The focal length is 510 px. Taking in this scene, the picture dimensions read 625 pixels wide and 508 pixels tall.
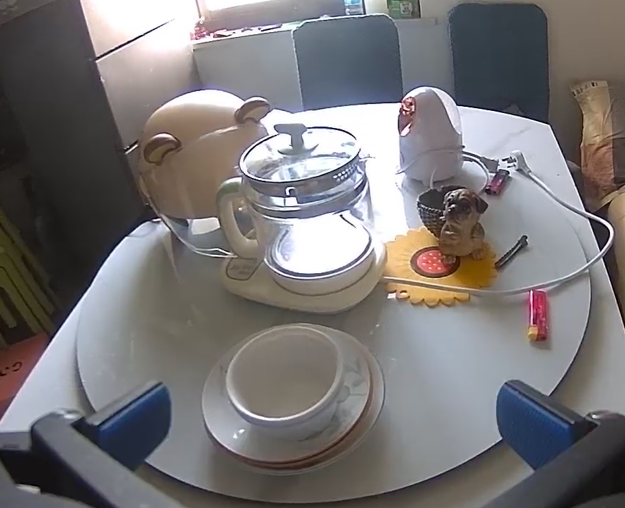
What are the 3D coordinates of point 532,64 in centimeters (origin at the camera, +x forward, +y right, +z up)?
(155.8, 75.1, 66.0)

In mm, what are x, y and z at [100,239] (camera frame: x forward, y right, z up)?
(1938, -856, 62)

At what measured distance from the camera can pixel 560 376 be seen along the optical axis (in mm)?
518

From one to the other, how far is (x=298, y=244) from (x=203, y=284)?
0.574 ft

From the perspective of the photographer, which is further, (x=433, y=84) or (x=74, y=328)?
(x=433, y=84)

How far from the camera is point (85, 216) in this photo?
188.9cm

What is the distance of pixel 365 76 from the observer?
1.587 meters

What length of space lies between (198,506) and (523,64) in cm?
165.5

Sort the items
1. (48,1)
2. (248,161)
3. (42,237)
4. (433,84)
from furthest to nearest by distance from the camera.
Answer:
(42,237)
(433,84)
(48,1)
(248,161)

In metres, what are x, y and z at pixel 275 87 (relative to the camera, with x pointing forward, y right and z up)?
(1.891, -0.146, 0.642)

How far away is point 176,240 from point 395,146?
0.481 meters

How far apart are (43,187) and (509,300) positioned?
189.2 centimetres

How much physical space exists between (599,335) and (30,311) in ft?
6.068

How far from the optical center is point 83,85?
1.479 metres

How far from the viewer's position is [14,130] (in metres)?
2.140

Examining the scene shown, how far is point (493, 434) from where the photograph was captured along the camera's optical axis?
1.577 ft

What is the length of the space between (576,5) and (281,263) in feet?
4.845

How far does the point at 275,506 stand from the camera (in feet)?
1.551

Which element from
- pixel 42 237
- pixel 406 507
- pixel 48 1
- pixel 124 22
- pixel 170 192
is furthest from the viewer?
pixel 42 237

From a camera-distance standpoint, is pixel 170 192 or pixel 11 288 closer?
pixel 170 192

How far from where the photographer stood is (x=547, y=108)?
1626 millimetres

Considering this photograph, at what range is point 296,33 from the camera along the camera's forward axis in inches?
61.62

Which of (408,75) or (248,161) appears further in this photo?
(408,75)
